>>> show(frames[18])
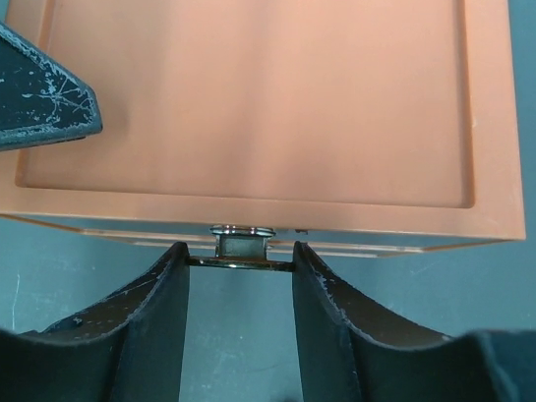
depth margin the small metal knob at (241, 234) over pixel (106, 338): 64 mm
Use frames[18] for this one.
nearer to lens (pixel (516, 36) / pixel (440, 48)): Pixel (440, 48)
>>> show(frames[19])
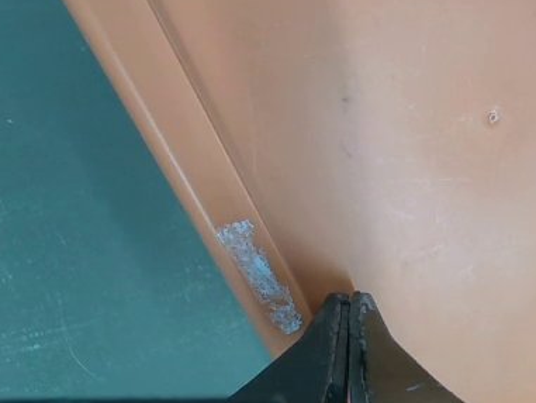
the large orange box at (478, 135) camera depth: 141 mm
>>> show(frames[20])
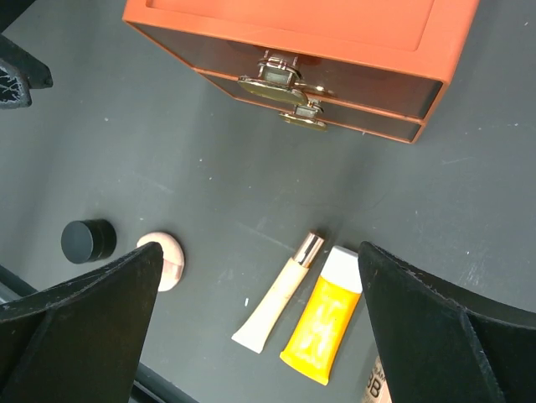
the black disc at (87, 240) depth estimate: 332 mm
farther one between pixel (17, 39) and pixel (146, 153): Pixel (17, 39)
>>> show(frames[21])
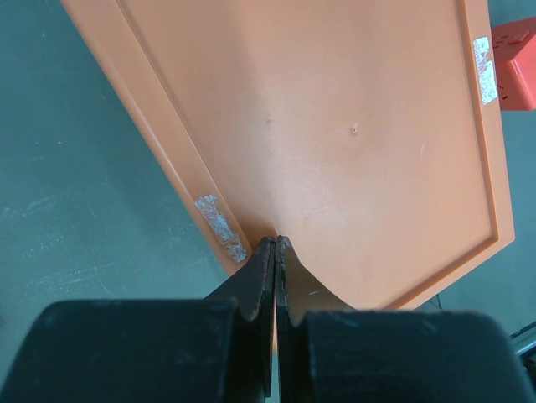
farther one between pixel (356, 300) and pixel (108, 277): Pixel (108, 277)
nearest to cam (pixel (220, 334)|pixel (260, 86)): Pixel (220, 334)
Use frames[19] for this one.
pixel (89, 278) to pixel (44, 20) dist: 118 mm
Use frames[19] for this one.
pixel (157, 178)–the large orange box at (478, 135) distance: 170 mm
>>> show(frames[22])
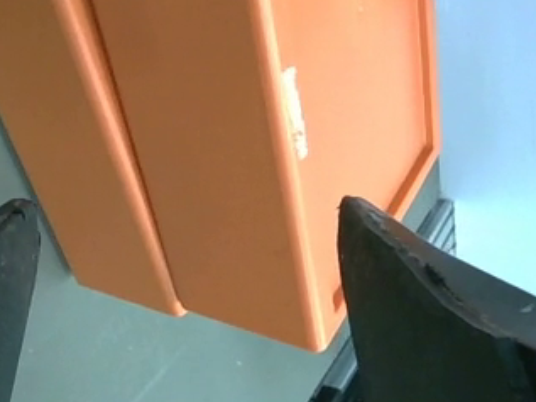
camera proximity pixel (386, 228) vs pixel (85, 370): Pixel (386, 228)
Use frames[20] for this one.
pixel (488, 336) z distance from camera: 64 mm
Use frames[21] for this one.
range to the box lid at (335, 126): 142 mm
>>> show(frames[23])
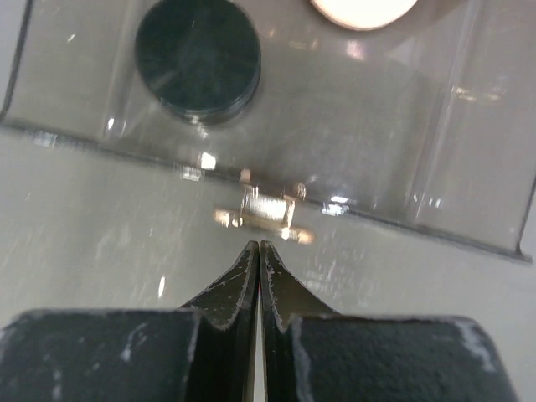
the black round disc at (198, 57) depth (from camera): 113 mm
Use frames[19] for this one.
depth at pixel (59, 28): 250 mm
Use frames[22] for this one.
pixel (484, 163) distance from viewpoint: 939 mm
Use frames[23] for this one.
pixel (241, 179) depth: 158 mm
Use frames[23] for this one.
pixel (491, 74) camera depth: 166 mm
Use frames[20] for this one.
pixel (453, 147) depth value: 252 mm
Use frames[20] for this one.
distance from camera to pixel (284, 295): 284 mm
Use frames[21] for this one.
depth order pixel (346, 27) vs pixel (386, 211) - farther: Pixel (386, 211)
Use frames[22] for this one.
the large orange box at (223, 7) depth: 204 mm
